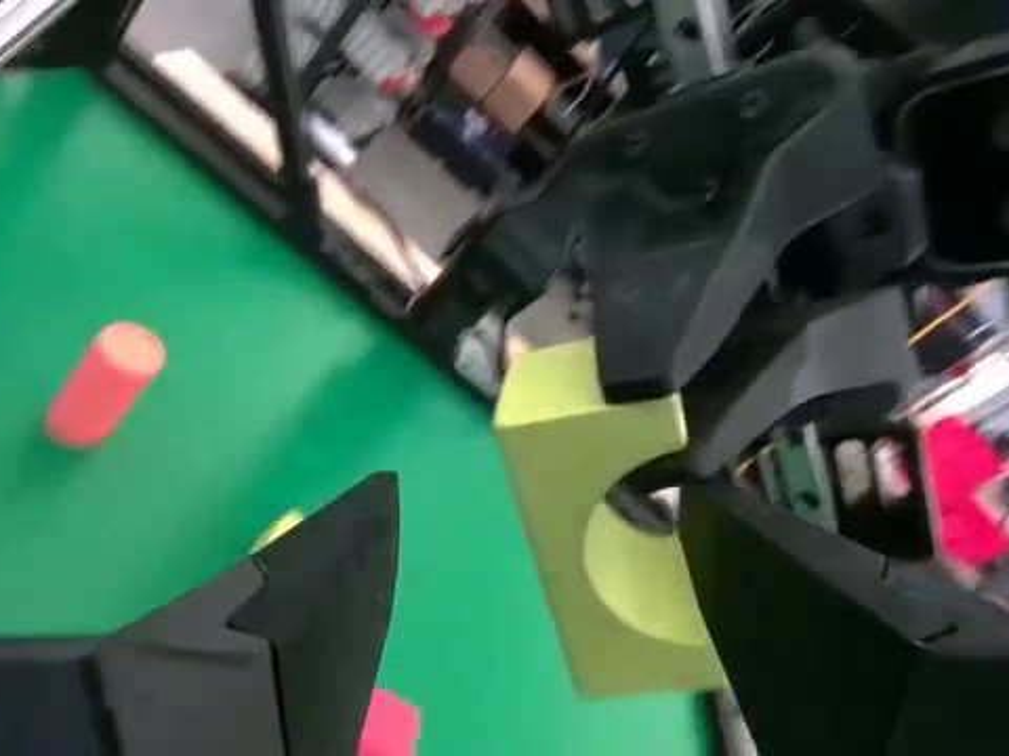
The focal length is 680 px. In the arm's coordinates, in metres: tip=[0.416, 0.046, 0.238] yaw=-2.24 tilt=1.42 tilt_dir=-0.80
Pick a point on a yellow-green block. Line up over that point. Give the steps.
Yellow-green block: pixel (577, 439)
Going straight down, the gripper lands at: (543, 496)
Error right in the picture ≈ -0.003 m
Error up in the picture ≈ 0.001 m
Picture right, in the arm's axes = (cos(yaw), sin(yaw)) = (cos(-2.24), sin(-2.24)) = (-0.620, -0.784)
Picture up, in the arm's axes = (-sin(yaw), cos(yaw)) = (0.784, -0.620)
Move = error right · picture right + error up · picture up = -0.003 · (-0.620, -0.784) + 0.001 · (0.784, -0.620) = (0.003, 0.002) m
Goal = tip + move = (0.416, 0.046) + (0.003, 0.002) = (0.419, 0.048) m
Length of the move = √(0.003² + 0.002²) = 0.004 m
Lined up to begin with (within 0.02 m)? 0.004 < 0.02, so yes
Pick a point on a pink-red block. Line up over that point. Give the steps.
Pink-red block: pixel (394, 706)
Going straight down, the gripper lands at: (543, 496)
Error right in the picture ≈ 0.103 m (measured parallel to the ground, though from here the point appears left of the landing spot)
Error up in the picture ≈ 0.105 m (measured parallel to the ground, though from here the point appears below the landing spot)
Picture right, in the arm's axes = (cos(yaw), sin(yaw)) = (cos(-2.24), sin(-2.24)) = (-0.620, -0.784)
Picture up, in the arm's axes = (-sin(yaw), cos(yaw)) = (0.784, -0.620)
Move = error right · picture right + error up · picture up = 0.103 · (-0.620, -0.784) + 0.105 · (0.784, -0.620) = (0.018, -0.146) m
Goal = tip + move = (0.416, 0.046) + (0.018, -0.146) = (0.434, -0.100) m
Length of the move = √(0.018² + (-0.146)²) = 0.147 m
Lined up to begin with (within 0.02 m)? 0.147 ≥ 0.02, so no
